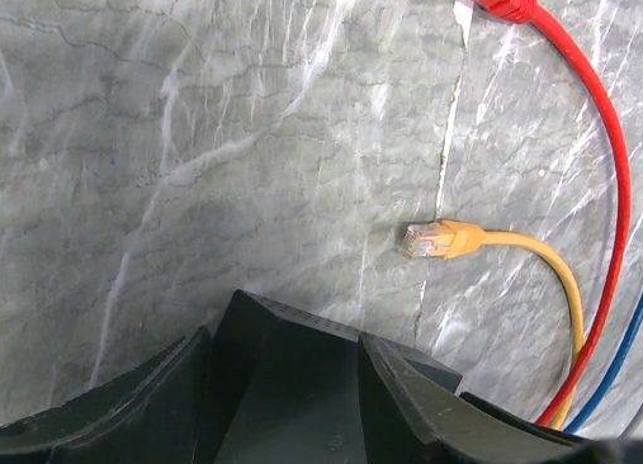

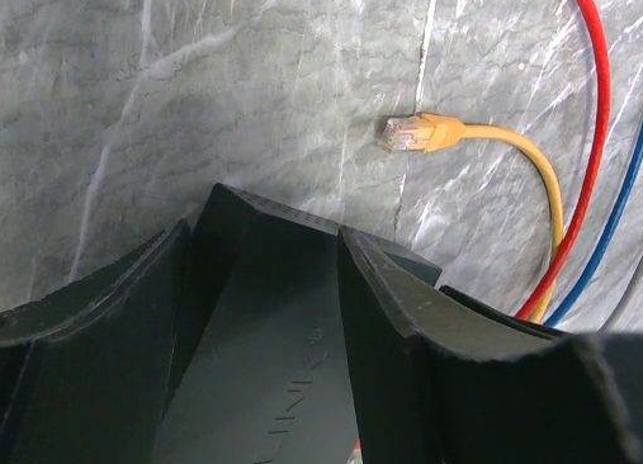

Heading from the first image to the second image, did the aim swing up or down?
down
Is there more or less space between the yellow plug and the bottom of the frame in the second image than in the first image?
more
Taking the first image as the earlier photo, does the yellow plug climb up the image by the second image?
yes
